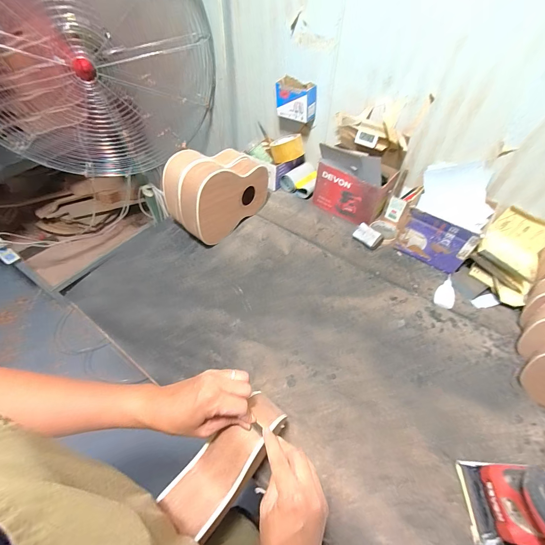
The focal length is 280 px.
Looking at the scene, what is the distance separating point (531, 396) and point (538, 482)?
23.0cm

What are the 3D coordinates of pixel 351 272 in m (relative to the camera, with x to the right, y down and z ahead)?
(0.207, -0.001, 0.745)

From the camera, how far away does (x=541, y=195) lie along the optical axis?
0.635m

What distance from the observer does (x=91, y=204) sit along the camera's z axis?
65.01 inches

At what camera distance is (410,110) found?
2.254 feet

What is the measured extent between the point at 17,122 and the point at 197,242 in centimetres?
113.5

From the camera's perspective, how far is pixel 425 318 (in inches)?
25.89

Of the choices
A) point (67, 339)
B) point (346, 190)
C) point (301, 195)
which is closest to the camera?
point (346, 190)

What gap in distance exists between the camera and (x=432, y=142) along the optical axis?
2.300 feet

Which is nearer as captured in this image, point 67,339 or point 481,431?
point 481,431

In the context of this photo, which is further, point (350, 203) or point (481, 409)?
point (350, 203)

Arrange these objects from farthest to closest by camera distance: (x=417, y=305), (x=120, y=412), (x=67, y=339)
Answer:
1. (x=67, y=339)
2. (x=417, y=305)
3. (x=120, y=412)

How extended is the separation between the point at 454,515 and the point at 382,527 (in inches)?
4.68

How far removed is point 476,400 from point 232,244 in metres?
0.657

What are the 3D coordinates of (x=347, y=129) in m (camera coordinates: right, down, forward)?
(0.208, -0.394, 0.785)

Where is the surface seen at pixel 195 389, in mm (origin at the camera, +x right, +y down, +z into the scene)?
(-96, 146, 355)

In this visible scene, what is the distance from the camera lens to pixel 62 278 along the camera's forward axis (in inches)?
60.90

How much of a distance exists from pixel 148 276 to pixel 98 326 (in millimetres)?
162

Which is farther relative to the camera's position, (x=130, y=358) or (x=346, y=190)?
(x=346, y=190)

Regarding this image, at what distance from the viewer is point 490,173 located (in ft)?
2.164

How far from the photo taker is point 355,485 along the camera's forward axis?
475mm

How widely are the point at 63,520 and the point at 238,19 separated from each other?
1091mm

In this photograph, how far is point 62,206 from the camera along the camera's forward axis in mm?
1577
